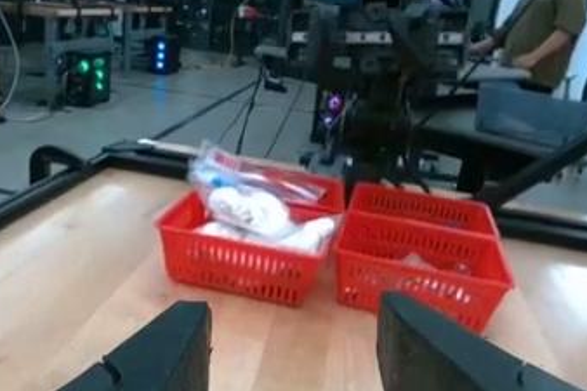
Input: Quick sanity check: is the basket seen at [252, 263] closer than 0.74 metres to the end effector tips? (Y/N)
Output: Y
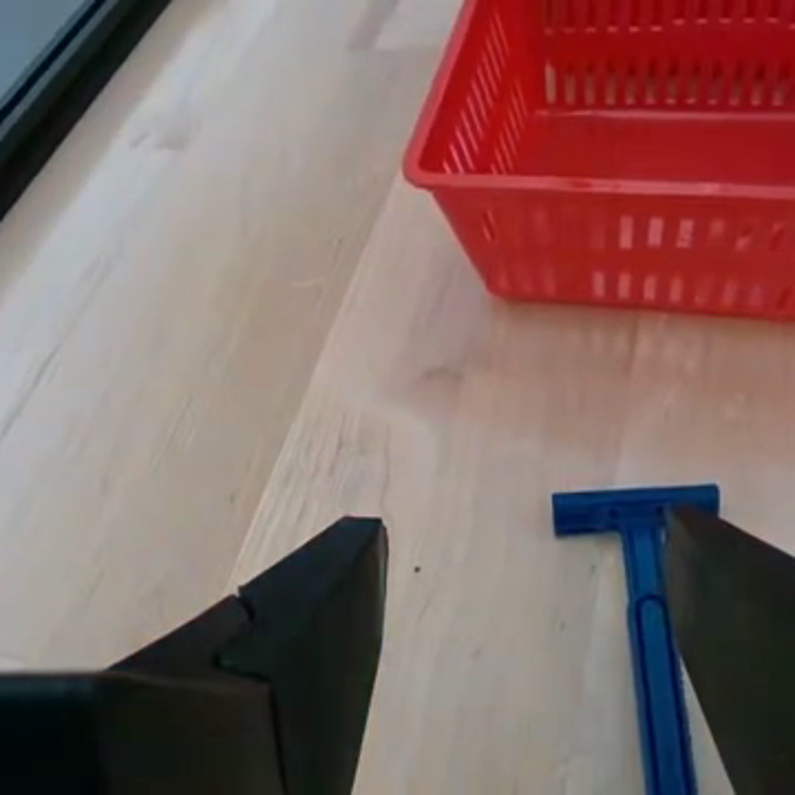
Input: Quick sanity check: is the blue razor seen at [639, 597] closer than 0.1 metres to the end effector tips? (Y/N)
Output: Y
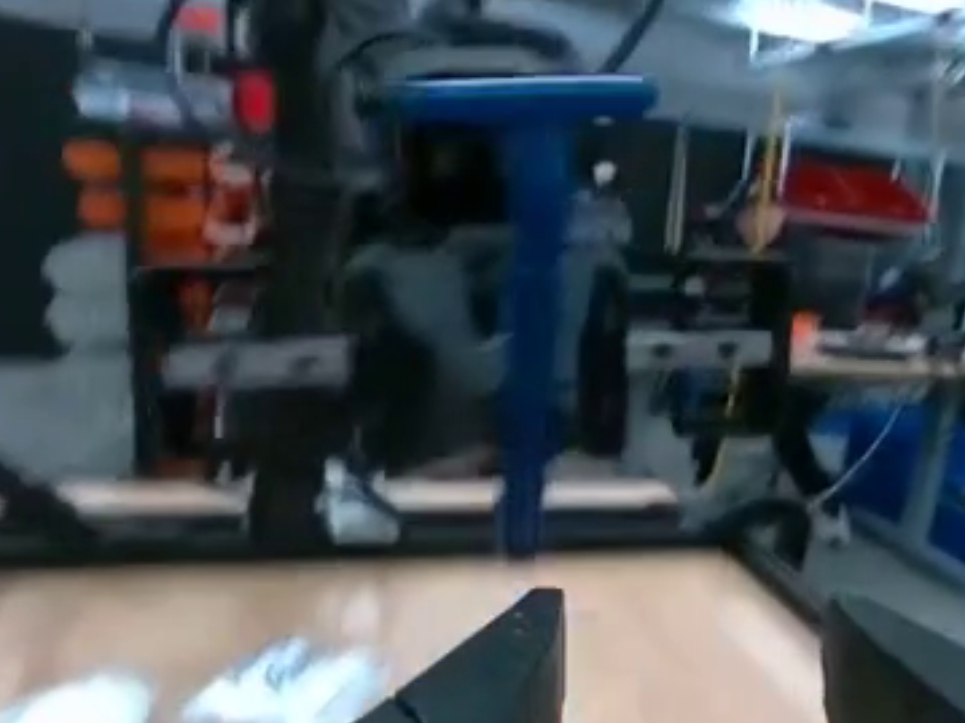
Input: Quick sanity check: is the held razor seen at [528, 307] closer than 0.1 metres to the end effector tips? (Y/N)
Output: Y
